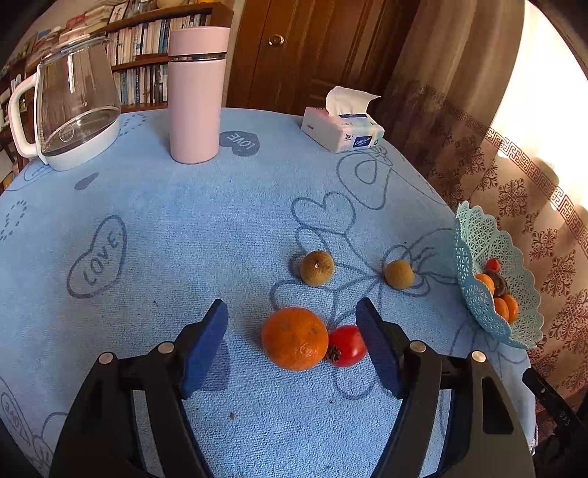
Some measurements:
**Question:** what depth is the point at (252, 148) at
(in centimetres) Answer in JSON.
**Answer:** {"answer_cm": 28.5}

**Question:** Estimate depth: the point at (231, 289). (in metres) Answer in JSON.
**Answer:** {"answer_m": 0.156}

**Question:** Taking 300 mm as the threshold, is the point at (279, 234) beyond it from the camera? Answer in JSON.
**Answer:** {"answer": false}

